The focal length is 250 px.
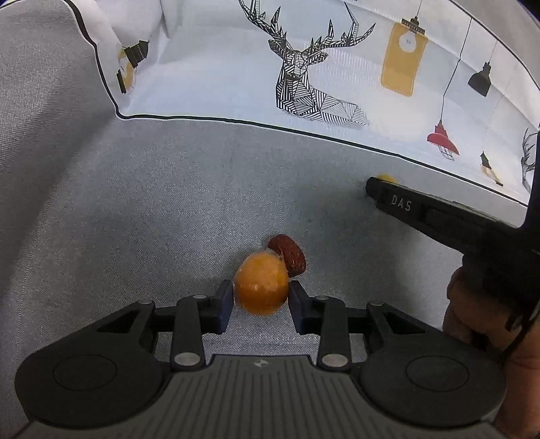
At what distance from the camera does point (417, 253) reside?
0.215 m

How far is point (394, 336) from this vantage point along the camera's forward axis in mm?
65

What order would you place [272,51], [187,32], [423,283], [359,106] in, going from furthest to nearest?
[359,106], [272,51], [187,32], [423,283]

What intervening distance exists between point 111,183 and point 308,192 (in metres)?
0.178

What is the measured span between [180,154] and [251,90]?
12.6 centimetres

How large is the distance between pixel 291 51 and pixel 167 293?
31.3cm

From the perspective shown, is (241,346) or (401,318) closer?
(401,318)

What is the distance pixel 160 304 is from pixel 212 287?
0.129ft

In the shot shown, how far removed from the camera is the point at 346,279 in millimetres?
192

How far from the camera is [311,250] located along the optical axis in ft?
0.648

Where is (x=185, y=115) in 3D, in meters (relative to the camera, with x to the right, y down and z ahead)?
(-0.082, -0.115, 0.238)

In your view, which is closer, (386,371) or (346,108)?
(386,371)

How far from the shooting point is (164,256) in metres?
0.175

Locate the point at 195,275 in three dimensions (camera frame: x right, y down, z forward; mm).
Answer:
(-49, 36, 173)

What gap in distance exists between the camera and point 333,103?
28.6 centimetres

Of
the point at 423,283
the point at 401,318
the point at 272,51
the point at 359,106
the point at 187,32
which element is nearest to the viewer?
the point at 401,318

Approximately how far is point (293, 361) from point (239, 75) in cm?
31.0

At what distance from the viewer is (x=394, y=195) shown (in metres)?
0.135

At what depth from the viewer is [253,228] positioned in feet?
0.647

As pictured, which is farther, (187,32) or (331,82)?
(331,82)

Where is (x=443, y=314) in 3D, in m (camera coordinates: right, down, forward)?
(0.180, 0.089, 0.191)

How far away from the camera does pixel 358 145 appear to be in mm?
264

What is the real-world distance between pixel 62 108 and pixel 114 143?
81 mm
